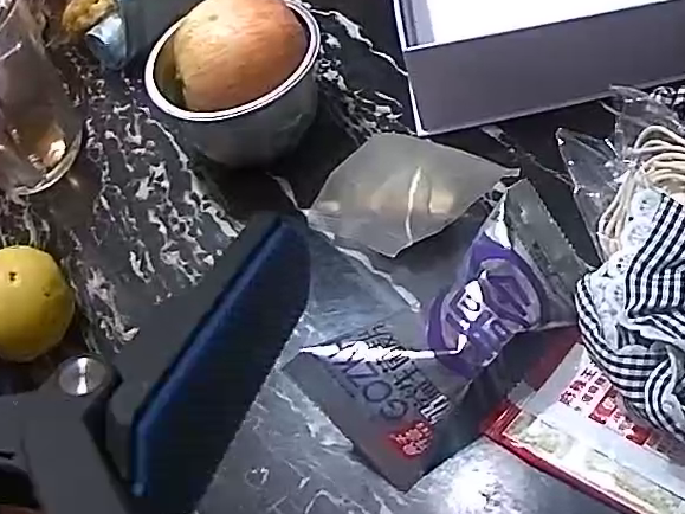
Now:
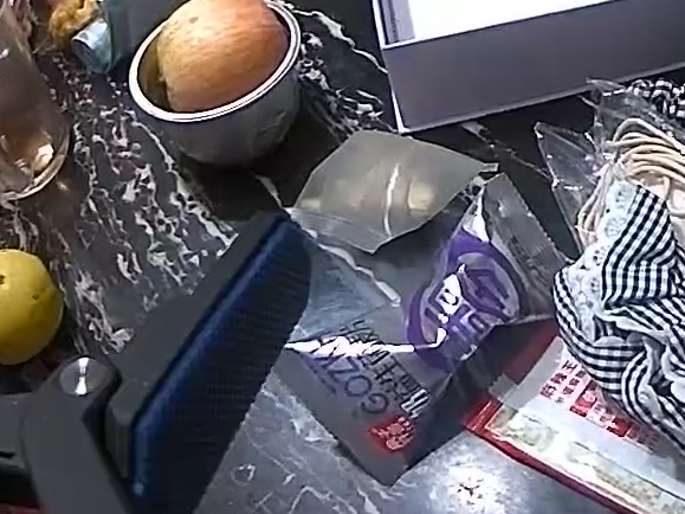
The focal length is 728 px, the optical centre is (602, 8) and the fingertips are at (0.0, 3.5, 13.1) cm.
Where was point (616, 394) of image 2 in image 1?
[639, 403]
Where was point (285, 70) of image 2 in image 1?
[304, 70]
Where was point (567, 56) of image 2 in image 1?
[588, 62]
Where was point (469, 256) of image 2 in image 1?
[491, 262]
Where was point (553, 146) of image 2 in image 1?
[574, 152]
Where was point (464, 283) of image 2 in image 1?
[486, 289]
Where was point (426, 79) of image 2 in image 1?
[447, 83]
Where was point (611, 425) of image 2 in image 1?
[629, 433]
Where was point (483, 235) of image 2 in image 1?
[505, 241]
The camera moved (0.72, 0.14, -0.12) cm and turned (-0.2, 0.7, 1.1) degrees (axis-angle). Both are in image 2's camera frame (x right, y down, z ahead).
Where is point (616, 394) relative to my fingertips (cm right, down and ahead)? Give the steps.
In image 1: (639, 403)
Lens distortion: too large to triangulate
Depth by eye: about 22.0 cm
Right of the camera: about 0.5 cm
Down from the camera: about 12.9 cm
From the fingertips = (right, down, depth) - fingertips = (0.5, 12.9, 22.0) - (0.0, 3.5, 13.1) = (0.5, 9.4, 8.9) cm
Between the fingers? no
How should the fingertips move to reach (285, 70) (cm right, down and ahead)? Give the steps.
In image 1: (304, 70)
Lens distortion: too large to triangulate
Depth by eye: about 33.3 cm
Right of the camera: about -15.5 cm
Down from the camera: about 3.0 cm
From the fingertips = (right, down, depth) - fingertips = (-15.5, 3.0, 33.3) - (0.0, 3.5, 13.1) = (-15.5, -0.5, 20.2) cm
Between the fingers? no
